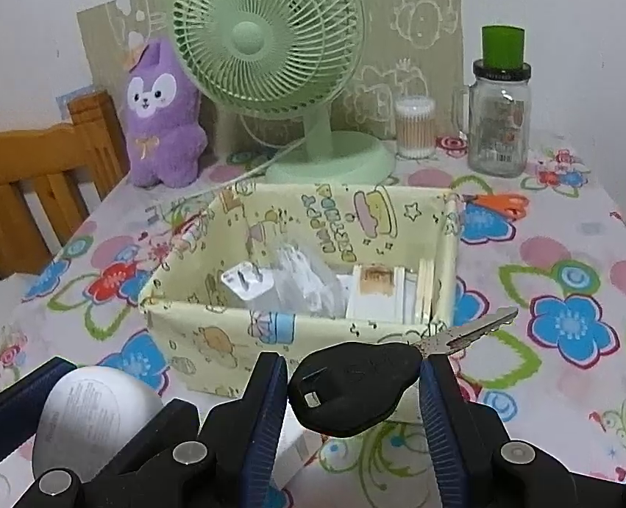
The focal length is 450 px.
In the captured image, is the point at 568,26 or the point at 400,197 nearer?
the point at 400,197

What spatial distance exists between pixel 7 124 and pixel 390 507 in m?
0.92

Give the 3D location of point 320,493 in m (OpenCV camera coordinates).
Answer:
(0.002, 0.151, 0.259)

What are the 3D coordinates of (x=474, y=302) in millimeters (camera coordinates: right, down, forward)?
(137, 42, 370)

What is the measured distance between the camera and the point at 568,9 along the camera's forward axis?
50.9cm

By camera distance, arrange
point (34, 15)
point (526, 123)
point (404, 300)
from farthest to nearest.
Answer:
1. point (34, 15)
2. point (526, 123)
3. point (404, 300)

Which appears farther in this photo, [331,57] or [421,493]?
[331,57]

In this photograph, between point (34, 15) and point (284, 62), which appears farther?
point (34, 15)

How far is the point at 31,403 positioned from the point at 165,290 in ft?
0.60

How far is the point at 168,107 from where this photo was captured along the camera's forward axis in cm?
59.3

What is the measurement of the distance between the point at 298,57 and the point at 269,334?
285mm

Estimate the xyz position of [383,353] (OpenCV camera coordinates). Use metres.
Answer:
(0.020, 0.029, 0.128)

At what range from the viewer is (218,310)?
26.1 centimetres

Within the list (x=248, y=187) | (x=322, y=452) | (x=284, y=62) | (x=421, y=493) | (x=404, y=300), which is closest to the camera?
(x=421, y=493)

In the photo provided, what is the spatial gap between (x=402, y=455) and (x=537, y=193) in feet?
1.21

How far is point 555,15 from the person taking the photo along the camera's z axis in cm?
52.0

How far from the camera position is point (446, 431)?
87 mm

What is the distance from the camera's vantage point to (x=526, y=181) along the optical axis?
519 mm

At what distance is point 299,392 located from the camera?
124mm

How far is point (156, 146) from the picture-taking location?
1.998 feet

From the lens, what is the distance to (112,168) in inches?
28.23

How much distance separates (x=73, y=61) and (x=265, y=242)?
544 millimetres

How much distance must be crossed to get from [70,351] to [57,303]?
0.308 feet
